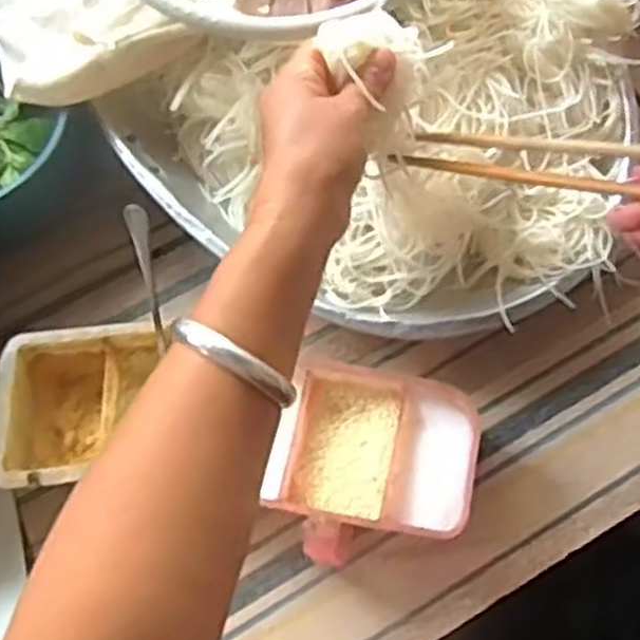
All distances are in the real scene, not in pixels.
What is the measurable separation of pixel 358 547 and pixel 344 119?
32.5 centimetres

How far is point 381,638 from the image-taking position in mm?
591

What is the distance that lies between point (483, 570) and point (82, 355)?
12.91 inches

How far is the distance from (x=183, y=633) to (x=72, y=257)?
550mm

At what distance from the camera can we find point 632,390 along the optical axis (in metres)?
0.595

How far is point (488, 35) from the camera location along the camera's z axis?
0.583 m

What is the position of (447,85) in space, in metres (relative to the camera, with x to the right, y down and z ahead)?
(0.091, -0.167, 0.561)

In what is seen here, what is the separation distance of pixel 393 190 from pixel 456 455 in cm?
18.4

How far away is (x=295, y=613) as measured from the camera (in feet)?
2.002

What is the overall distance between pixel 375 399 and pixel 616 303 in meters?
0.198

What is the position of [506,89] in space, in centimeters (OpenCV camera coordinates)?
(13.3, -16.4, 55.9)

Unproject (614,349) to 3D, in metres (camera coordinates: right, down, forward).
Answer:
(0.223, 0.021, 0.609)

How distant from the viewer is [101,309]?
69.4cm

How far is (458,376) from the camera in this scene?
62.0 cm

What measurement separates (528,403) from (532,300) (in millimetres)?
87

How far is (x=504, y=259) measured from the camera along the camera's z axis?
0.579 m

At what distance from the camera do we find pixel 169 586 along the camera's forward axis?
34.0 centimetres

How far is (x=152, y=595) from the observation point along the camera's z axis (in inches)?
13.22
